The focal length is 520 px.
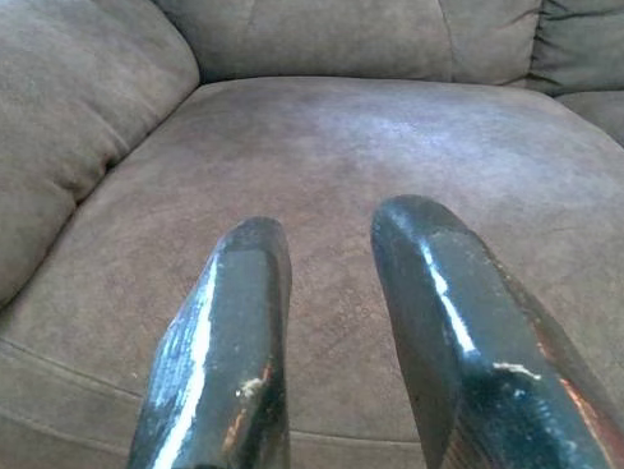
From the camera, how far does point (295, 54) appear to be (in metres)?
0.671

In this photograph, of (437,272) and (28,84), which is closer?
(437,272)

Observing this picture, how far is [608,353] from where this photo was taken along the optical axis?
0.310m

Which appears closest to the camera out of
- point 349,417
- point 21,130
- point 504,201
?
point 349,417

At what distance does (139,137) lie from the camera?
0.488m

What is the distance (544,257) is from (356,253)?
125 millimetres

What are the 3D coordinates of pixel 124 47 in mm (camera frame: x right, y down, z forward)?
(-197, -196, 524)

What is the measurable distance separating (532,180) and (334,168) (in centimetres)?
15.6

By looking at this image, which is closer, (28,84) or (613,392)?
(613,392)

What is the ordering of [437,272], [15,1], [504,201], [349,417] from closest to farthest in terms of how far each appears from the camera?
[437,272]
[349,417]
[504,201]
[15,1]

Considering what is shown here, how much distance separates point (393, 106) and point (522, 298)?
0.497 metres

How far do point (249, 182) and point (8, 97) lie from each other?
0.599 ft

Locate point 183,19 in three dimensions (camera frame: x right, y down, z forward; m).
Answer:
(-0.168, -0.280, 0.658)

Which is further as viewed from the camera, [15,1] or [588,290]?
[15,1]

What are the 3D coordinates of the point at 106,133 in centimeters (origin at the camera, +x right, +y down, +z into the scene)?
(-17.8, -8.8, 43.2)

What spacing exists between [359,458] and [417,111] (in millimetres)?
353

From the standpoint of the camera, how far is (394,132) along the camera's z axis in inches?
18.79

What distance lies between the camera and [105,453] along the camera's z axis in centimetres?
31.0

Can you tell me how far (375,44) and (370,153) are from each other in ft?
0.956

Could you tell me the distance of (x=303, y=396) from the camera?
300 millimetres

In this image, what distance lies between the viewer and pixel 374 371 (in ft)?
0.991

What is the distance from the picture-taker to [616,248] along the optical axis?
0.361m

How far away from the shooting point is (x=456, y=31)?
0.673 metres
